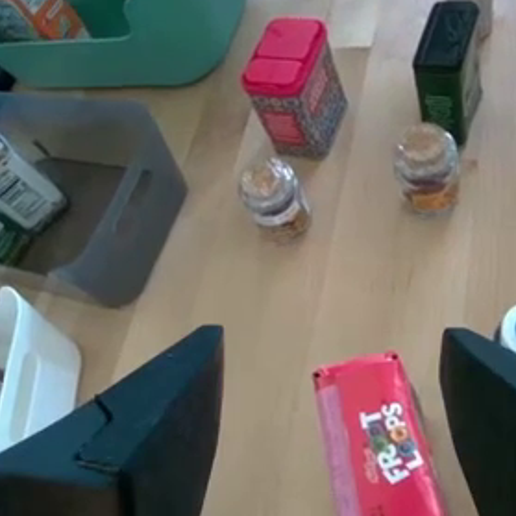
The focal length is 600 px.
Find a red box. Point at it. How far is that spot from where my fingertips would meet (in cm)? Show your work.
Where the fingertips would meet: pixel (331, 352), depth ≈ 11.0 cm
Red box: pixel (387, 494), depth ≈ 22.0 cm
Ahead = object depth - fingertip depth = 22.0 - 11.0 = 11.0 cm
Right of the fingertips ≈ 3.1 cm
Down from the fingertips ≈ 7.2 cm
Distance = √(ahead² + right² + down²) = √(11.0² + 3.1² + 7.2²) = 13.5 cm
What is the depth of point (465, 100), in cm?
39.8
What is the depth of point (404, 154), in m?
0.37
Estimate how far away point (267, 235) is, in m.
0.44
